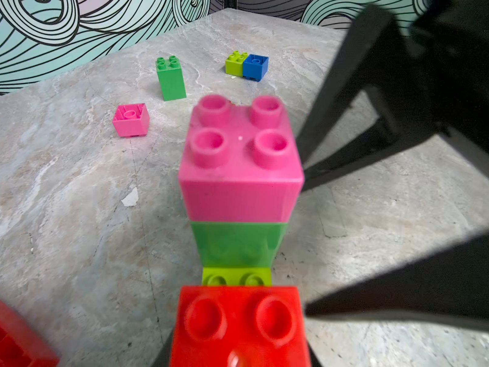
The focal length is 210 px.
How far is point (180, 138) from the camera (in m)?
0.247
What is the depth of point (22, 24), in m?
0.325
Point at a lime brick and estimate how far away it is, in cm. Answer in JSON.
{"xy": [235, 60], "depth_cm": 33.7}
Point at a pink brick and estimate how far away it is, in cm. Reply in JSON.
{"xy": [241, 172], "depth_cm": 4.9}
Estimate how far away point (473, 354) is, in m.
0.119
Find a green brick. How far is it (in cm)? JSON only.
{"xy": [170, 74], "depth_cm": 27.5}
